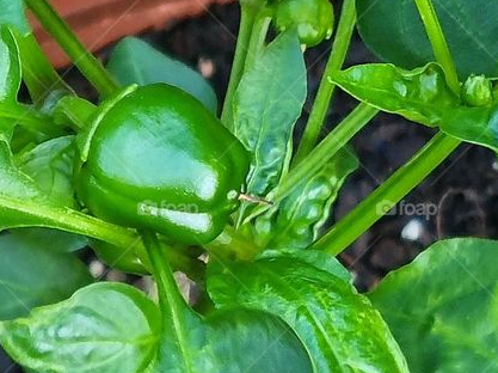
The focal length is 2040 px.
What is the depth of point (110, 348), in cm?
39.5
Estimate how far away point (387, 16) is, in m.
0.449
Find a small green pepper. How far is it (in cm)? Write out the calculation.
Position in the image: (160, 165)
Opposite edges: (85, 132), (235, 197)
Apparent size = √((235 - 85)² + (197 - 132)²) = 163 px
Real size ≈ 3.1 cm
Depth = focal length × real size / apparent size = 2040 × 3.1 / 163 = 38.8 cm
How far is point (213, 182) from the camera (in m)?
0.391
